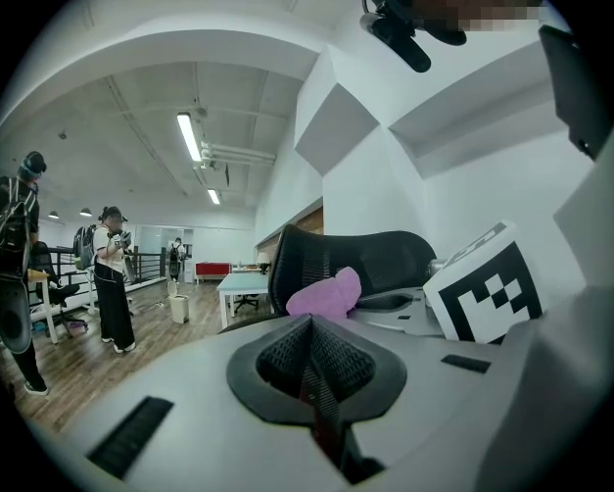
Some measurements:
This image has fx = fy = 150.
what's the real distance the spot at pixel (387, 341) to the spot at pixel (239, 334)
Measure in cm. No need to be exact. I'd say 8 cm.
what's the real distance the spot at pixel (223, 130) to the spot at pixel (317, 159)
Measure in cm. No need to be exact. I'd say 264 cm.
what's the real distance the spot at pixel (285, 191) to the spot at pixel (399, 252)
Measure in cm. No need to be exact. I'd say 164 cm.
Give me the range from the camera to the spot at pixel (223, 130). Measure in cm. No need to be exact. Around 207 cm.
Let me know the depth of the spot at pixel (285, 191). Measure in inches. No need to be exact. Depth: 68 in.
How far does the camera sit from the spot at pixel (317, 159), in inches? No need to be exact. 28 in.
